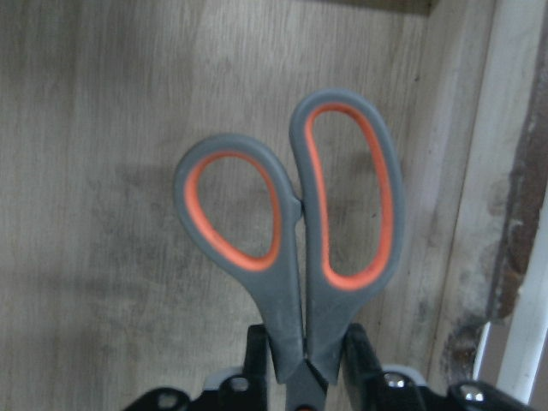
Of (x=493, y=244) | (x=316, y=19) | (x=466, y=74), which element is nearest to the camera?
(x=493, y=244)

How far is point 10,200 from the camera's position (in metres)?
0.183

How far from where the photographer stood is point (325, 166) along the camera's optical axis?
0.610ft

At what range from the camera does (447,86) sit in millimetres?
159

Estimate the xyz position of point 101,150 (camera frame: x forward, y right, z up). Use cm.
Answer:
(18.0, -7.9, 2.6)

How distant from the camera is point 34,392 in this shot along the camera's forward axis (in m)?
0.199

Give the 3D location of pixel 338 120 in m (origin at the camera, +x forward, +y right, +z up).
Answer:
(0.182, 0.029, 0.040)

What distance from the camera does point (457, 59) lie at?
15.5 cm

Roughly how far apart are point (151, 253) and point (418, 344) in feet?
0.411

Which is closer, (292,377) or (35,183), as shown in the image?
(292,377)

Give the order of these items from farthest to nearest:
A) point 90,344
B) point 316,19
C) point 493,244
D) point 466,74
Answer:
point 90,344 > point 316,19 > point 466,74 > point 493,244

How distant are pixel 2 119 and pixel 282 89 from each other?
0.413 ft

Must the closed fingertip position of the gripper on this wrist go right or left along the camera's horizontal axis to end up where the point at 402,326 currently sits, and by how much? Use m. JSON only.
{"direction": "right", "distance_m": 0.043}

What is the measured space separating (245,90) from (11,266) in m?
0.138

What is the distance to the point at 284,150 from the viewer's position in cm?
18.4

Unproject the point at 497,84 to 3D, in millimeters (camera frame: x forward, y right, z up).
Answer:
(138, 77, 43)

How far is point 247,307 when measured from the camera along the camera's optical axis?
195 mm

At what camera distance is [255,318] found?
7.71 inches

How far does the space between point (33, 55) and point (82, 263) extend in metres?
0.095

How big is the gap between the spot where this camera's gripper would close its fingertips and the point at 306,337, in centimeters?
1.9

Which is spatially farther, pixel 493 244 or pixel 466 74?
pixel 466 74

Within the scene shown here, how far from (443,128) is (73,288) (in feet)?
0.595

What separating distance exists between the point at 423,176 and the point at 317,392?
98mm

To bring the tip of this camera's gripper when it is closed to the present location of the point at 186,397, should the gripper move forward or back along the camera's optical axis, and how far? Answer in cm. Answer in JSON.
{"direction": "back", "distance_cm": 5.3}

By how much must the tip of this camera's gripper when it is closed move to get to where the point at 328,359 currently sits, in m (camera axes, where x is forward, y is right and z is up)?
(-0.017, 0.007, 0.003)

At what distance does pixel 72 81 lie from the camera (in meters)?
0.175

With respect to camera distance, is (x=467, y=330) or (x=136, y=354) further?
(x=136, y=354)
